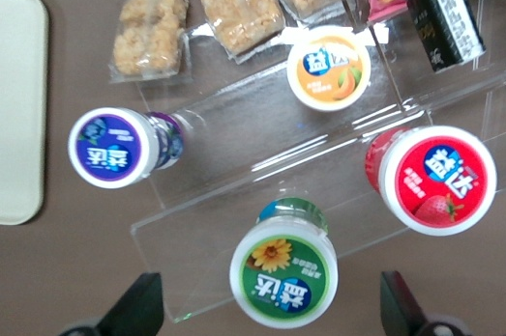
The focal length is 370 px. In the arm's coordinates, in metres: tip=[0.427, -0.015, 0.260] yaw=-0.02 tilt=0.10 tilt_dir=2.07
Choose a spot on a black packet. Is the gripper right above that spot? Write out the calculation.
Black packet: at (436, 0)
Where the gripper would land: (281, 255)
Offset right in the picture: about 0.105 m
Offset up in the picture: about 0.150 m
Picture right, in the arm's axes = (cos(yaw), sin(yaw)) = (cos(-0.02), sin(-0.02)) = (1.000, -0.020)
Picture up, in the arm's axes = (-sin(yaw), cos(yaw)) = (0.020, 1.000)
Move = offset right * picture right + offset up * picture up = 0.105 * (1.000, -0.020) + 0.150 * (0.020, 1.000) = (0.108, 0.148) m
Target = tip + move = (0.427, -0.015) + (0.108, 0.148) = (0.535, 0.133) m
Distance to move = sqrt(0.108^2 + 0.148^2) = 0.183 m
Lined up (within 0.02 m)? 0.183 >= 0.02, so no
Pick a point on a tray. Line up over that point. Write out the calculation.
Tray: at (15, 24)
Where the gripper would land: (281, 255)
Offset right in the picture: about -0.316 m
Offset up in the picture: about 0.187 m
Picture right, in the arm's axes = (cos(yaw), sin(yaw)) = (cos(-0.02), sin(-0.02)) = (1.000, -0.020)
Picture up, in the arm's axes = (-sin(yaw), cos(yaw)) = (0.020, 1.000)
Move = offset right * picture right + offset up * picture up = -0.316 * (1.000, -0.020) + 0.187 * (0.020, 1.000) = (-0.312, 0.193) m
Target = tip + move = (0.427, -0.015) + (-0.312, 0.193) = (0.115, 0.178) m
Distance to move = sqrt((-0.312)^2 + 0.193^2) = 0.367 m
Lined up before the move (within 0.02 m)? 0.367 >= 0.02, so no
